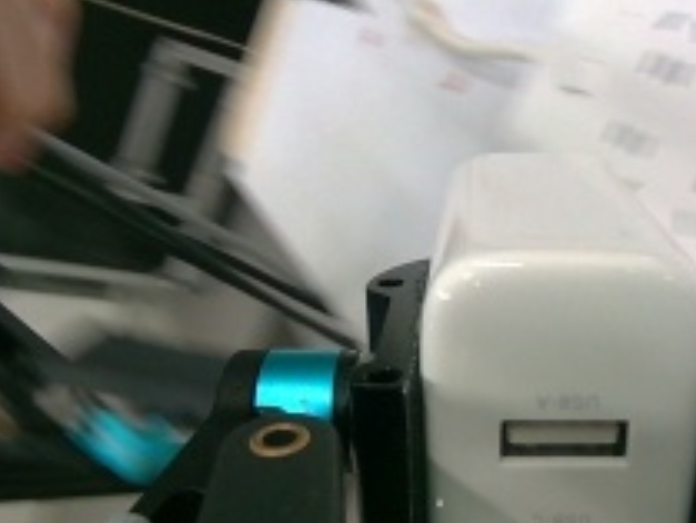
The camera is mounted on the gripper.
Tell me the distance from the viewpoint to the white USB charger @ (567, 378). Give it in centimeters.
Answer: 7.4 cm
Please tell me the depth of the point at (554, 508) as seen from the camera. Give it in centimeters.
Answer: 7.9 cm
What distance separates the point at (334, 244) from the camera (centimeters)?
Answer: 43.4 cm
What's the straight distance from the point at (387, 151) over to the white USB charger @ (567, 378) (centimeters)?
Answer: 33.6 cm
